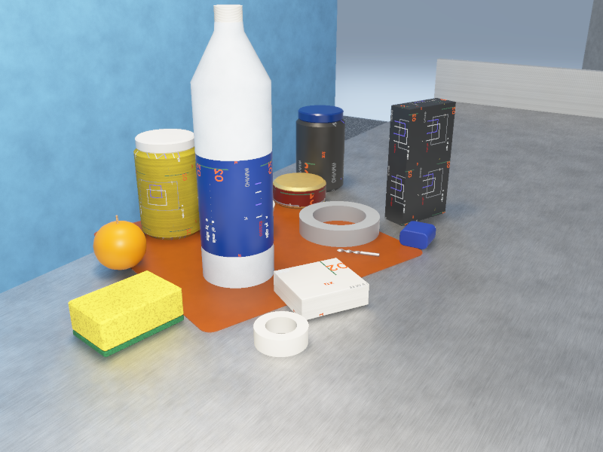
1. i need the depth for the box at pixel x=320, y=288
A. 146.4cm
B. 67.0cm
B. 67.0cm
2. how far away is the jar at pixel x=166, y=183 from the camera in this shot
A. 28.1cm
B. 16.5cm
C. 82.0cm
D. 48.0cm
C. 82.0cm
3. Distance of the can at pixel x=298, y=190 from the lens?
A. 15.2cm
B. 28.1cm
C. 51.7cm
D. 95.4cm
D. 95.4cm
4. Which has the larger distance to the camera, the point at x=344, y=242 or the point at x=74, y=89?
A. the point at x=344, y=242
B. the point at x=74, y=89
B. the point at x=74, y=89
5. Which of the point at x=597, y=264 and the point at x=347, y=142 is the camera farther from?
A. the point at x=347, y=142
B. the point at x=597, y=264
A. the point at x=347, y=142
